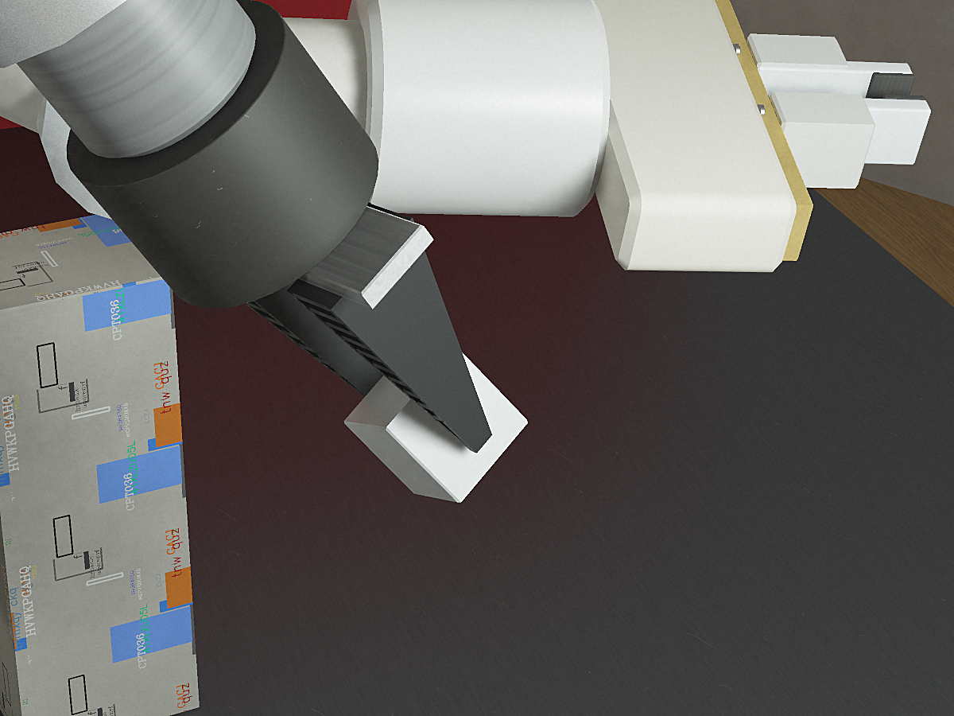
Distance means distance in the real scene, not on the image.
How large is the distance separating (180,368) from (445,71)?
539mm

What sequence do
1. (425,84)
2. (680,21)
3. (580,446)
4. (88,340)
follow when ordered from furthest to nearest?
(580,446), (88,340), (680,21), (425,84)

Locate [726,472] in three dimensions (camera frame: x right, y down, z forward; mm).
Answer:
(119, 55, 1126)

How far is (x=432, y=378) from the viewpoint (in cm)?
61.7

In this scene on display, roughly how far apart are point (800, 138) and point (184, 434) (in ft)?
1.62

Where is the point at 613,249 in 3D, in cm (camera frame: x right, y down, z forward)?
(4.1, -3.3, 71.6)

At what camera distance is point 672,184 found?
70.2cm

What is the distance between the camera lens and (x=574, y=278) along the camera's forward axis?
1315 millimetres

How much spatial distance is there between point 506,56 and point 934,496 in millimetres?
472

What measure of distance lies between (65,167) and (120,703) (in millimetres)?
312

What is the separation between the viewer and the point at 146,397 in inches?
34.81

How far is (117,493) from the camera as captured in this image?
2.940 feet

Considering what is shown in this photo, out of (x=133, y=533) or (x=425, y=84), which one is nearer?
(x=425, y=84)

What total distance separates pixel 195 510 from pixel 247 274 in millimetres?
528

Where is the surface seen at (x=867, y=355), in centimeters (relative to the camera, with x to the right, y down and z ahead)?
(20.5, -0.1, 123.4)

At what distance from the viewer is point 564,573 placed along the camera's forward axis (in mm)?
1048

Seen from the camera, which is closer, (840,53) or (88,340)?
(840,53)

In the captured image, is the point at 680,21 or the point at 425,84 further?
the point at 680,21

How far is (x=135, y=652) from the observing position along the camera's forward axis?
93.1 cm

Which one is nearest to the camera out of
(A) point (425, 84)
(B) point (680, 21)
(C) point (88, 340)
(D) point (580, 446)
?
(A) point (425, 84)

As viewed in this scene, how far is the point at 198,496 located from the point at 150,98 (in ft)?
1.88

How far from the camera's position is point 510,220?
138.4 cm

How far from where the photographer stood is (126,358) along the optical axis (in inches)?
34.37
